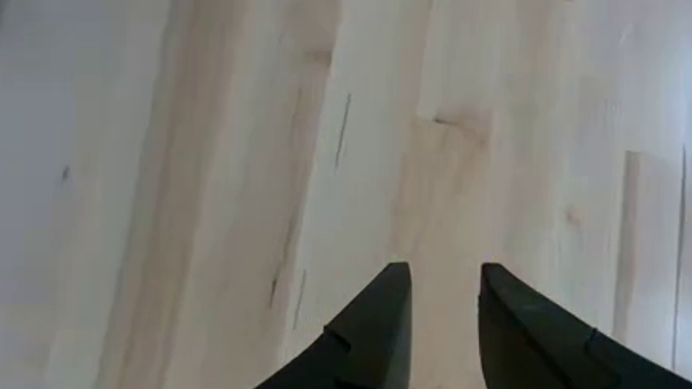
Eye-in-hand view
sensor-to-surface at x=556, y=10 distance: 290 mm
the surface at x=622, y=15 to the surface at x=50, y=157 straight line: 311 mm
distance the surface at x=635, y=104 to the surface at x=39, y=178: 307 mm
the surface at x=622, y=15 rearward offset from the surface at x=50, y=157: 76 mm
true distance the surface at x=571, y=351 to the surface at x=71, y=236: 210 mm
